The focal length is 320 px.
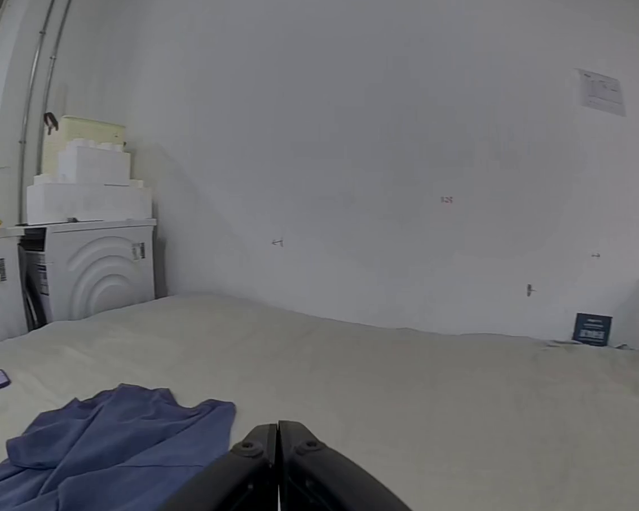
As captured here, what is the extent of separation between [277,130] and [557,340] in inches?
52.38

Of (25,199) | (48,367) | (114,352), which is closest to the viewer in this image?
(48,367)

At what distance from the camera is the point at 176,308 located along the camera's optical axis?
1077 mm

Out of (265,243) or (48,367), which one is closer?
(48,367)

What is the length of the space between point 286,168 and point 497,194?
2.631ft

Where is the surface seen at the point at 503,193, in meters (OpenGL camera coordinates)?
(0.651, 0.229, -1.013)

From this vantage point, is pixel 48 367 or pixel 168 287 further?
pixel 168 287

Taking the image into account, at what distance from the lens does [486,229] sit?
1.043 m

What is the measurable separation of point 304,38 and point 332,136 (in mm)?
477

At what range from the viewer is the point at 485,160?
3.360 feet

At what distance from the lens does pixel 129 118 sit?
59.75 inches

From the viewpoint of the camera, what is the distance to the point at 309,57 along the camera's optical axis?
46.40 inches

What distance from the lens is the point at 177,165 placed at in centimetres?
142.8

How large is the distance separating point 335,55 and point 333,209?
2.090 ft

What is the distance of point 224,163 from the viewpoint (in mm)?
1342

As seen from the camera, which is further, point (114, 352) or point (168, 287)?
point (168, 287)

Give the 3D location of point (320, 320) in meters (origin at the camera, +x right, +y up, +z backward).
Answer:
(0.004, -0.229, -1.127)

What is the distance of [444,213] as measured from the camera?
108.7cm

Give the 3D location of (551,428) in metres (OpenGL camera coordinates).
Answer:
(0.456, -0.311, -0.452)

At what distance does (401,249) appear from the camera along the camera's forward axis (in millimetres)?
1142

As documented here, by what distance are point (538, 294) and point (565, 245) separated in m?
0.205

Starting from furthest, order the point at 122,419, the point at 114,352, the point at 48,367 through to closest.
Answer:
the point at 114,352 → the point at 48,367 → the point at 122,419

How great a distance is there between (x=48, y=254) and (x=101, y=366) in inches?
22.03
